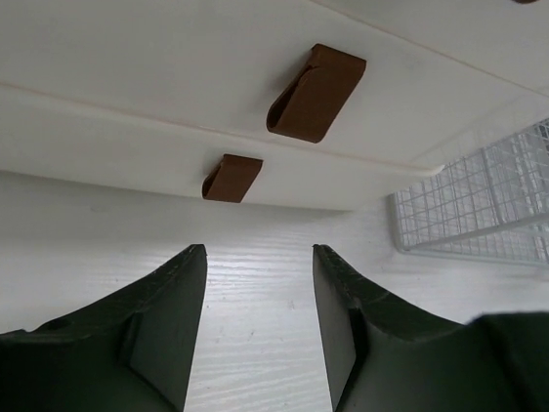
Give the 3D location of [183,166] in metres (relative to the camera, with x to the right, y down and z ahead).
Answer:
(-0.046, -0.020, 0.191)

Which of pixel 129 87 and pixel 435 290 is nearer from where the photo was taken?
pixel 129 87

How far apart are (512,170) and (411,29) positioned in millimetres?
387

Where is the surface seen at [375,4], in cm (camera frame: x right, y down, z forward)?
(2.7, -5.5, 10.4)

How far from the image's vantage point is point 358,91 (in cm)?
14.3

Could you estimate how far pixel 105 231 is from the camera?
0.21m

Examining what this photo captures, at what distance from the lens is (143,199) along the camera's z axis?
223 millimetres

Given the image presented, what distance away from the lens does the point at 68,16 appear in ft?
0.34

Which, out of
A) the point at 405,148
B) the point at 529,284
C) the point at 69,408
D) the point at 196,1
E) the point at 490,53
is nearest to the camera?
the point at 69,408

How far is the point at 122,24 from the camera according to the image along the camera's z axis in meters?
0.11

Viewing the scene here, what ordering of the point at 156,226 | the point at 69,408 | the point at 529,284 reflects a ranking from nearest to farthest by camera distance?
the point at 69,408 → the point at 156,226 → the point at 529,284

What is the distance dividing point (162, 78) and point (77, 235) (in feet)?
0.37

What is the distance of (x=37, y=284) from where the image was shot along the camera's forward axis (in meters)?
0.18

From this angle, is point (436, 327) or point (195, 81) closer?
point (436, 327)

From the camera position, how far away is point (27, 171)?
7.43 inches

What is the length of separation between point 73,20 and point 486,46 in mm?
126

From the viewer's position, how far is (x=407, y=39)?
4.65 inches

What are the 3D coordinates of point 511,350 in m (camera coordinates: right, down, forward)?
(0.020, 0.012, 0.032)

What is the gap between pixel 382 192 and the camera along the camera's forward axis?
10.13 inches

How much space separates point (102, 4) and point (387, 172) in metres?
0.17

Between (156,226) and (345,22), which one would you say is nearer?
(345,22)

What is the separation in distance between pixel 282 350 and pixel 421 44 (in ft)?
0.61

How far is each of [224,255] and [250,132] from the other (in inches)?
3.79
